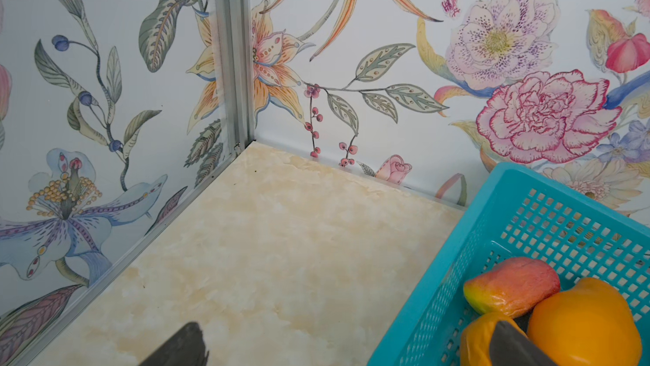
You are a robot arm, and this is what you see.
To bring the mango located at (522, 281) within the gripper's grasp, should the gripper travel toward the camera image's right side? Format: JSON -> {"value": "yes"}
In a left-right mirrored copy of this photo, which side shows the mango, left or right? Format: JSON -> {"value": "left"}
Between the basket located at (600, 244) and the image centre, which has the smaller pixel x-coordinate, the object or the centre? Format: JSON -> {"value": "the centre"}
